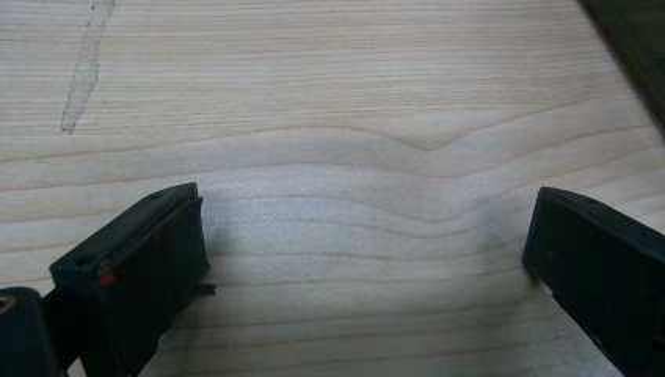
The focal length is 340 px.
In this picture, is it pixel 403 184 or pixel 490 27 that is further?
pixel 490 27

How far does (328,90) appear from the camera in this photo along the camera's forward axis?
0.12 m

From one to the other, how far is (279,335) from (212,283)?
2.3cm

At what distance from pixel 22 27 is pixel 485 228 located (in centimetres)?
18.4

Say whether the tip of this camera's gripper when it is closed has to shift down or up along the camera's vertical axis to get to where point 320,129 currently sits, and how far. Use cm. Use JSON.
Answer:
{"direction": "up", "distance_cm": 2.7}

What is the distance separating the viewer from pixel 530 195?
103 millimetres

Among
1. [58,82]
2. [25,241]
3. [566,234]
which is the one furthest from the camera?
[58,82]

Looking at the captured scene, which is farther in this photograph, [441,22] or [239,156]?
[441,22]

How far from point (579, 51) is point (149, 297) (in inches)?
6.37

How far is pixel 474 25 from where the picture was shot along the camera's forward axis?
0.13m

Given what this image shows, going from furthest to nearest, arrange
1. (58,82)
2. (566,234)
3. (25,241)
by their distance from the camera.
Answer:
1. (58,82)
2. (25,241)
3. (566,234)

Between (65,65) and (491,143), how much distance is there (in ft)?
0.51

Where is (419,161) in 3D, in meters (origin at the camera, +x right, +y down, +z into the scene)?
(0.028, -0.009, 0.108)

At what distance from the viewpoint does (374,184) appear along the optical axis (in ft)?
0.34

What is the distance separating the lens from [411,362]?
8.4 centimetres

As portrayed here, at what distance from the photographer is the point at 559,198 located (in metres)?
0.08

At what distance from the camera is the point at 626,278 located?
62mm

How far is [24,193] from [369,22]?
0.13 meters

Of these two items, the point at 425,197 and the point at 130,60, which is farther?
the point at 130,60

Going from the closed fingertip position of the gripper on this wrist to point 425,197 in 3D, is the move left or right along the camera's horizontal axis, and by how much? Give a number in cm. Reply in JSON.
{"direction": "right", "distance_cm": 1.9}

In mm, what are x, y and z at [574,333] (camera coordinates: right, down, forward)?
(63, 37, 87)

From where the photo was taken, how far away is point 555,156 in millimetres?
109

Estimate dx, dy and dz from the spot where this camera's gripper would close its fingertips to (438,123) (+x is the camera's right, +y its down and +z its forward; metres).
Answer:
(0.026, -0.029, 0.001)

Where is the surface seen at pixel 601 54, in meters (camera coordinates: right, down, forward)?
(0.102, -0.051, 0.128)

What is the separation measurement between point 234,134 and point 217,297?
0.169ft

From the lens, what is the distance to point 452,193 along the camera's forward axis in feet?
0.34

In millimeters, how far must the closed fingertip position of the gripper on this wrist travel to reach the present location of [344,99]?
39
